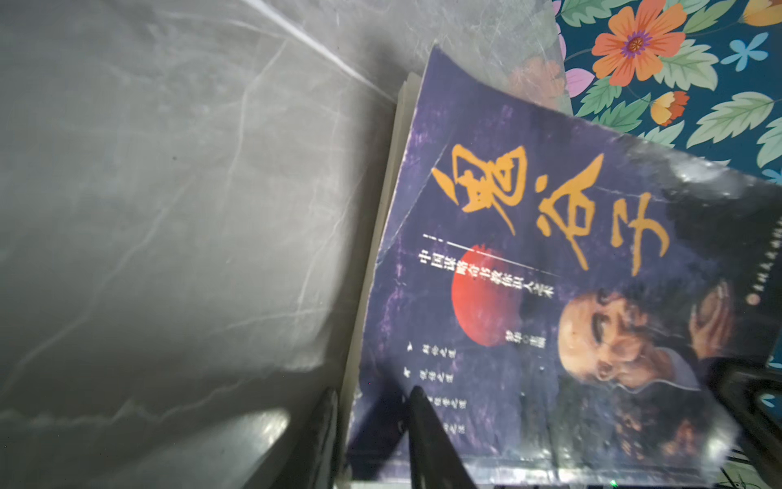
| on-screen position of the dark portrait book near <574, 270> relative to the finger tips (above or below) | above |
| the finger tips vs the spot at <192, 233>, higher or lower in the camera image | lower |
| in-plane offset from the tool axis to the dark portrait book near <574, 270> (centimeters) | 10 to the right; 2 up |
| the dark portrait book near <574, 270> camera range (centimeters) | 13 |
